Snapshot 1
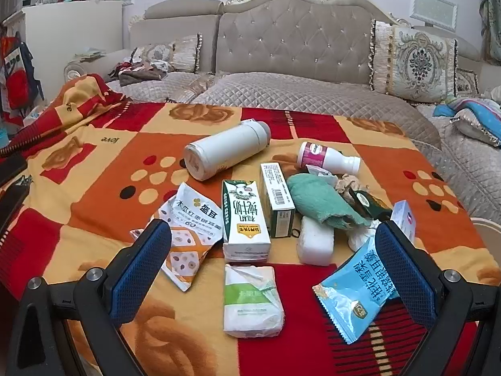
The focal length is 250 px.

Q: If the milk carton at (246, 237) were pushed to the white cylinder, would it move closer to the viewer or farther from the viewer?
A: farther
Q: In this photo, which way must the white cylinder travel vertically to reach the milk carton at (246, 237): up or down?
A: down
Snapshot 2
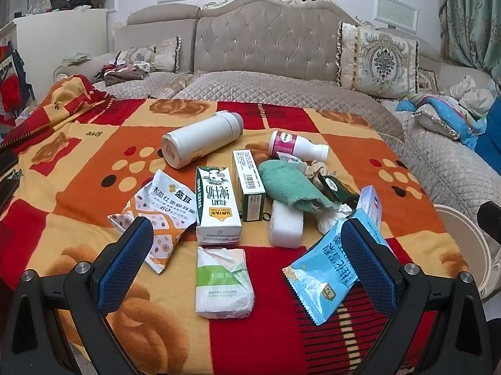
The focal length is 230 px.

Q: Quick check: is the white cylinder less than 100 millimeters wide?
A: yes
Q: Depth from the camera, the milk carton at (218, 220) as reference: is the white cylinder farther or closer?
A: farther
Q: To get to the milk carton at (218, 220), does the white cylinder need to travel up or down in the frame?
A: down
